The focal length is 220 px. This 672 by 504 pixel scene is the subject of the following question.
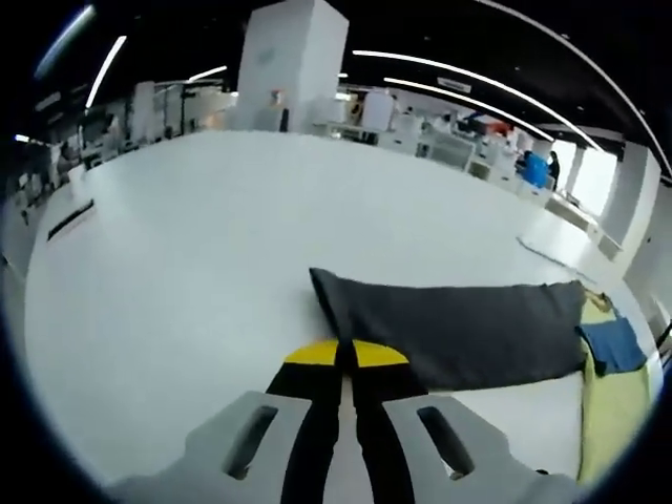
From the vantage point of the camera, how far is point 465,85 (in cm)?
378.7

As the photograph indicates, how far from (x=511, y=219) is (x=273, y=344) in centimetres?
58.4

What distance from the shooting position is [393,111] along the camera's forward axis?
1.96m

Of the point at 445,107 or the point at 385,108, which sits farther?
the point at 445,107

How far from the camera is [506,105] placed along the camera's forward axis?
3.68m

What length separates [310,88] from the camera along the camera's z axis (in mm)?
2138

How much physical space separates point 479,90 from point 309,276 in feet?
20.61

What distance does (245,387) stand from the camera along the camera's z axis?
0.11m

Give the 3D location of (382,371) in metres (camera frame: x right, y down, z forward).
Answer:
(0.016, 0.053, 0.084)

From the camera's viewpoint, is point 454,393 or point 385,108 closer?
point 454,393

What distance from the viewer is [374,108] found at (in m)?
1.91

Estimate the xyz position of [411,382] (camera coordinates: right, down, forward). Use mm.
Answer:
(26, 53, 74)

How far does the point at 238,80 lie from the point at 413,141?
2390 millimetres

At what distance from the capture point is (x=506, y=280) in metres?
0.24

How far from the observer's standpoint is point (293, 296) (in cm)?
19.3

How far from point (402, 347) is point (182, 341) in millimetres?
169

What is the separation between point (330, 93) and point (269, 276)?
3161 mm

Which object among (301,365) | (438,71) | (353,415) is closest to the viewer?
(301,365)

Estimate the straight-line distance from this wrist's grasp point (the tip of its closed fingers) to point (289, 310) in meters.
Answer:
0.07

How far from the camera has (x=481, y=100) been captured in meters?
4.01

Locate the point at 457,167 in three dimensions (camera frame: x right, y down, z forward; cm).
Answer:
(107.8, -77.9, 185.0)

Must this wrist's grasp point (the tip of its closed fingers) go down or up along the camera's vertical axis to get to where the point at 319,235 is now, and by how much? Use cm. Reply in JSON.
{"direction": "up", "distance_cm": 6.6}

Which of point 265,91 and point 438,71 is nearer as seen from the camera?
point 265,91

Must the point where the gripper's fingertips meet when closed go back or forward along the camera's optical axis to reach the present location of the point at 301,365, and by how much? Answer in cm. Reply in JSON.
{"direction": "back", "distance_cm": 3.6}

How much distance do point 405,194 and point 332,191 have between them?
153 millimetres

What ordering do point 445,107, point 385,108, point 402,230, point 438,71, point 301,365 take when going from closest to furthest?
point 301,365 < point 402,230 < point 385,108 < point 438,71 < point 445,107

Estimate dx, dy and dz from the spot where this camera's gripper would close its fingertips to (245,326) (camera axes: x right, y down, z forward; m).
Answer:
(-0.077, 0.011, 0.033)
